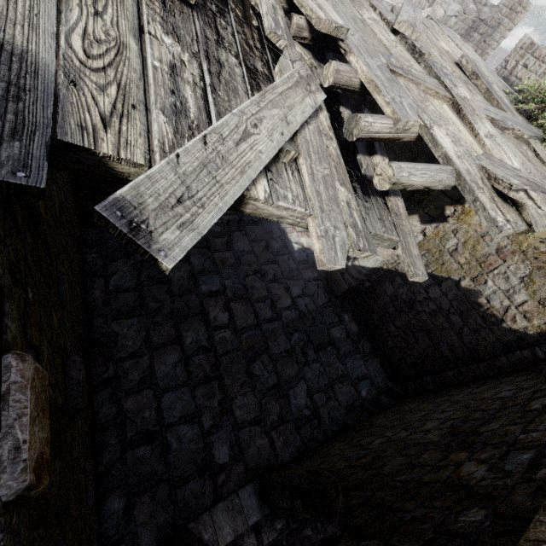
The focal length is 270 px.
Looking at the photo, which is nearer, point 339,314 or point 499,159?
point 499,159

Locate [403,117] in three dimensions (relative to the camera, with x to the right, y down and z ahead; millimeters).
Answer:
(1850, -2200, 3857)

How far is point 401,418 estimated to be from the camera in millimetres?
6578

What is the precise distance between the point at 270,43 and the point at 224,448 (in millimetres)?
8295

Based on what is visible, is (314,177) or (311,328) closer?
(314,177)

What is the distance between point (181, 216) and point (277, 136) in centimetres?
166

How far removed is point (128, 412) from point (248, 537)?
380 cm

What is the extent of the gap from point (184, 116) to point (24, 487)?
2601 millimetres

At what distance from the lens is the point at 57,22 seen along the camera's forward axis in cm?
192

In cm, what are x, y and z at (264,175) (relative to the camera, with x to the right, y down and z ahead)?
(-9, -102, 284)

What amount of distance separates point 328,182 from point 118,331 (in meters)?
6.60

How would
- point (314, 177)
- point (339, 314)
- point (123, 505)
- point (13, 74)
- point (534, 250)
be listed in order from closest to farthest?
point (13, 74), point (314, 177), point (123, 505), point (534, 250), point (339, 314)

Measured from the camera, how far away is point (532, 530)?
69.5 inches

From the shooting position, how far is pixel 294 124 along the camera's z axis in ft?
10.8

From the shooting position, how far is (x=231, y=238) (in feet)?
34.7

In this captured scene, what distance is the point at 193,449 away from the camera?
6.42 meters

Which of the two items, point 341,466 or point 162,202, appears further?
point 341,466

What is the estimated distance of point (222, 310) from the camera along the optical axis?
28.6 ft

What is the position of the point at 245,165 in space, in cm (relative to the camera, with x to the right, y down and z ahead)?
(-25, -99, 250)

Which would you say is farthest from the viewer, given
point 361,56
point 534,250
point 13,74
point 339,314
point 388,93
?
point 339,314

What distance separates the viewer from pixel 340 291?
1049cm

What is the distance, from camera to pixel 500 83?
6.76 meters

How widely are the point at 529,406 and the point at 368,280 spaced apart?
6.18 metres
